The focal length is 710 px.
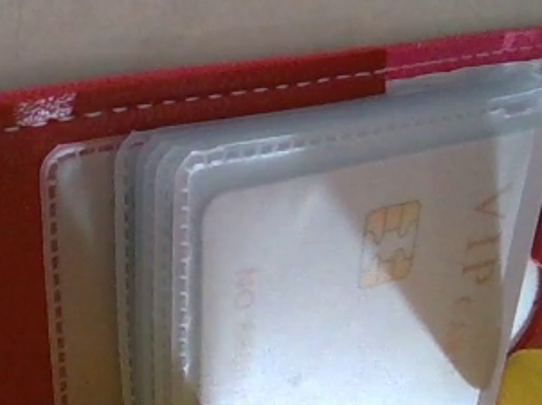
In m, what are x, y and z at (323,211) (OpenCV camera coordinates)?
(0.006, 0.001, 0.084)

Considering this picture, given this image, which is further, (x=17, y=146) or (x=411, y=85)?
(x=411, y=85)

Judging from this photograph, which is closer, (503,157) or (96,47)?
(96,47)

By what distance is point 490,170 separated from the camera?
0.097 m

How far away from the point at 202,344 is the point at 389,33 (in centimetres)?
4.8

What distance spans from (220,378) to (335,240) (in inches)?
0.85

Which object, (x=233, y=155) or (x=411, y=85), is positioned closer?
(x=233, y=155)

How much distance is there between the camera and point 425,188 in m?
0.092

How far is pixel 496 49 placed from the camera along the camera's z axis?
106mm

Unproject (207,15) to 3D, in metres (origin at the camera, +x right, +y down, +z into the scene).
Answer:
(-0.007, -0.021, 0.081)

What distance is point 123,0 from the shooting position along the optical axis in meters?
0.075

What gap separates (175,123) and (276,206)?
0.015 metres

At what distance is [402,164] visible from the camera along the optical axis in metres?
0.089

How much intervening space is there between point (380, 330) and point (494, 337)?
0.024 metres

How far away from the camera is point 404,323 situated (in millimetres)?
99

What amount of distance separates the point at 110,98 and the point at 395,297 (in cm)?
4.6

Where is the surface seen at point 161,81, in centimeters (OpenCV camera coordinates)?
(-1.2, -1.4, 7.9)

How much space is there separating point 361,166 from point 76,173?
33mm

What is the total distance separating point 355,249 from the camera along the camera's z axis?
0.293 ft

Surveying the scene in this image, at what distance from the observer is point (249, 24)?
85 mm

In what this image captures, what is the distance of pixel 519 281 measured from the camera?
11.1 cm
